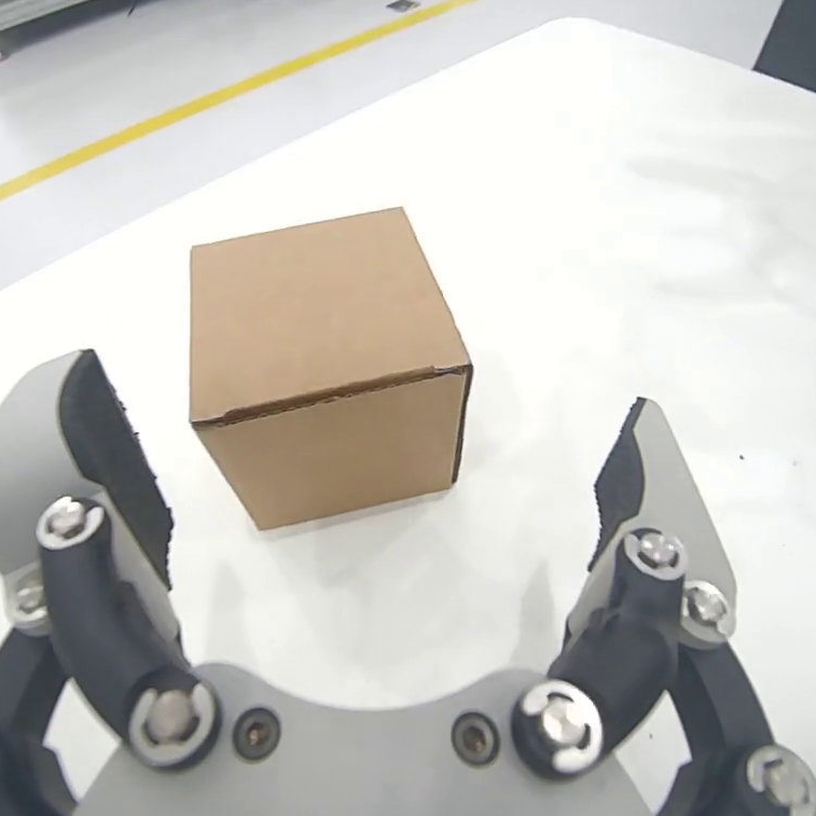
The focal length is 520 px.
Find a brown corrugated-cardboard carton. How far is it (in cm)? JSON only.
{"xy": [331, 371], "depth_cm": 14.7}
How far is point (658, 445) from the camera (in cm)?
10.4
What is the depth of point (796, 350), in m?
0.24
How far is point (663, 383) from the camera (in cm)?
23.4
